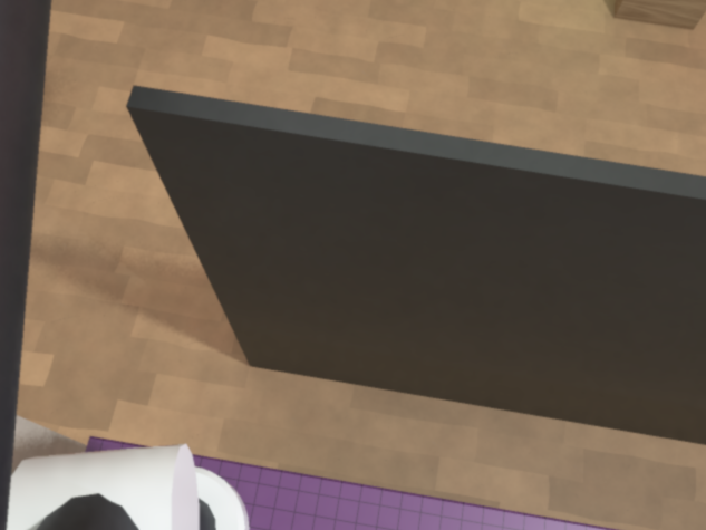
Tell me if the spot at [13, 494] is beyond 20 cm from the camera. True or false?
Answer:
True
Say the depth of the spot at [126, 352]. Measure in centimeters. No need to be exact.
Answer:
132 cm
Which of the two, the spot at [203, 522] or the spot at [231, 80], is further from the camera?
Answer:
The spot at [231, 80]
